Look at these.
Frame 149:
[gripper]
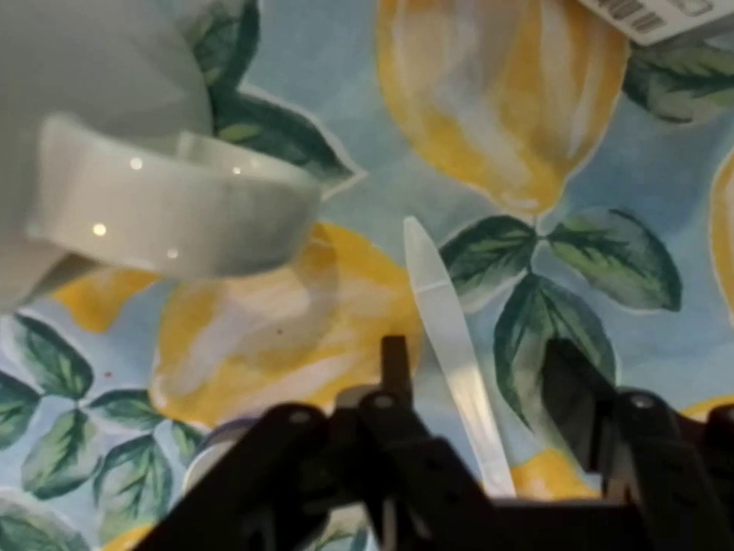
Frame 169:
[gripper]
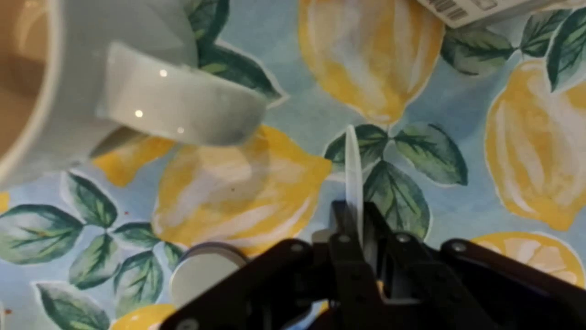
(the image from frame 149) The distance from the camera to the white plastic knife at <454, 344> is 16.2cm.
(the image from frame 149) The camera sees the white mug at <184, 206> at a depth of 7.9cm.
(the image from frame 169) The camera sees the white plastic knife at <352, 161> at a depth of 15.6cm.
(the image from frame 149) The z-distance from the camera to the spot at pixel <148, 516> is 8.4cm.
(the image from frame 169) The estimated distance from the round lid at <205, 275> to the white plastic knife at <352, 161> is 8.6cm.
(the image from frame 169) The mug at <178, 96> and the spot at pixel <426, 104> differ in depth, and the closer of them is the mug at <178, 96>.
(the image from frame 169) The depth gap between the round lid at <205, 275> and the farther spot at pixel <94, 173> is 6.2cm.
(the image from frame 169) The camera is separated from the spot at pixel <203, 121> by 8.2cm.
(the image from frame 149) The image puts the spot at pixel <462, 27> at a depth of 14.1cm.
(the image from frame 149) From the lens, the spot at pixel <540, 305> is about 15.9cm away.
